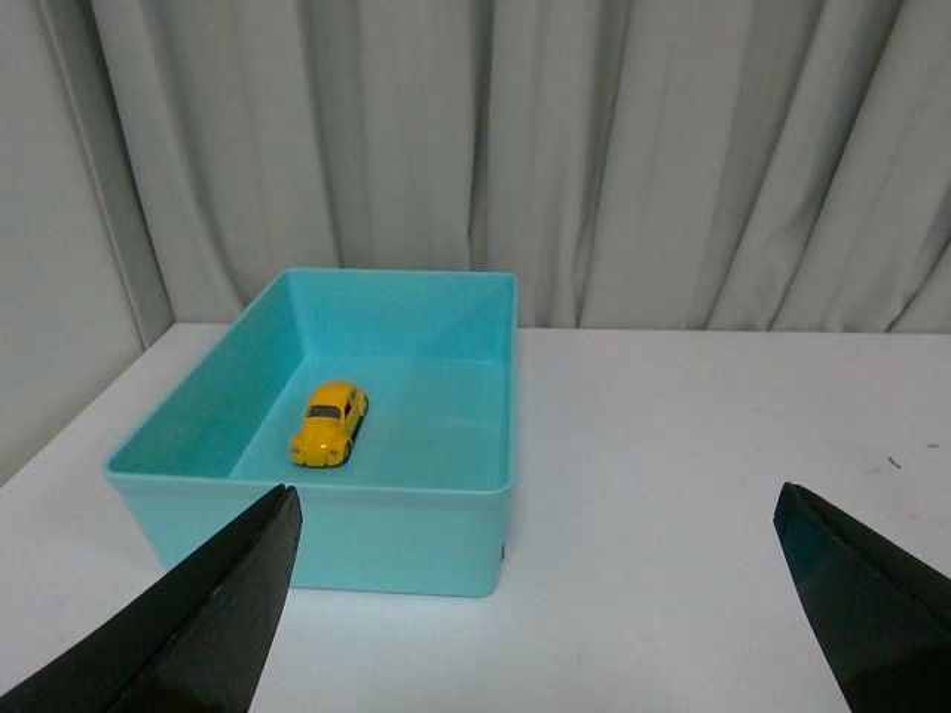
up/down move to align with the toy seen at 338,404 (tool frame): down 20.2 cm
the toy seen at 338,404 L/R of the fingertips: left
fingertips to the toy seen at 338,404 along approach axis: 32.9 cm
